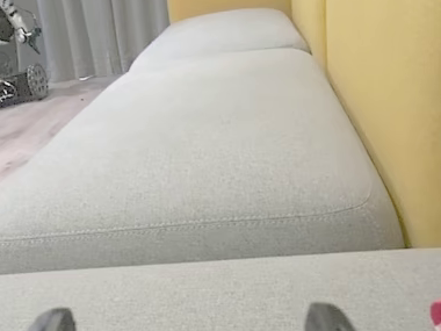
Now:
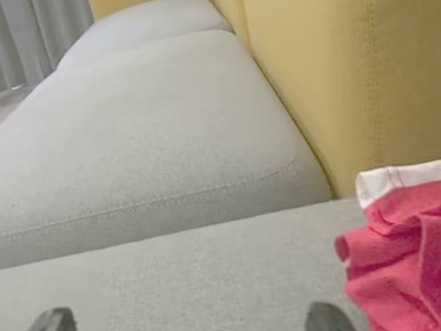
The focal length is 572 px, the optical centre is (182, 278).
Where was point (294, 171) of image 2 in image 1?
[368, 209]
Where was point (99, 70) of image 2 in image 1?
[175, 76]
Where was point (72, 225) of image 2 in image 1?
[140, 233]
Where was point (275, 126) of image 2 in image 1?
[352, 159]
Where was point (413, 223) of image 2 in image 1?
out of view
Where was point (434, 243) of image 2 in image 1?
out of view
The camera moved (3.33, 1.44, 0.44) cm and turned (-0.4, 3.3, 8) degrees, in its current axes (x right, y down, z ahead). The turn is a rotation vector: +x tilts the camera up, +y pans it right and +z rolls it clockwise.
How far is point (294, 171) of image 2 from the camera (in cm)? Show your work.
In image 1: (368, 209)
Lens distortion: small
With the camera's turn undone = (368, 209) rotated by (0.4, -3.3, -8) degrees = (321, 184)
Shift in x = 321 - 294 = 27 px
Pixels from centre = 321 - 182 = 139 px
Depth = (focal length · move right - pixels from centre · move ahead) / shift = (572 · 3.33 - 139 · 0.44) / 27 = (1904.76 - 61.16) / 27 = 1843.6 / 27 = 68.3 cm
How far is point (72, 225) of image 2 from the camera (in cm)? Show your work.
In image 1: (140, 233)
Lens distortion: small
With the camera's turn undone = (140, 233) rotated by (0.4, -3.3, -8) degrees = (101, 237)
Shift in x = 101 - 72 = 29 px
Pixels from centre = 101 - 182 = -81 px
Depth = (focal length · move right - pixels from centre · move ahead) / shift = (572 · 3.33 - (-81) · 0.44) / 29 = (1904.76 - (-35.64)) / 29 = 1940.4 / 29 = 66.9 cm
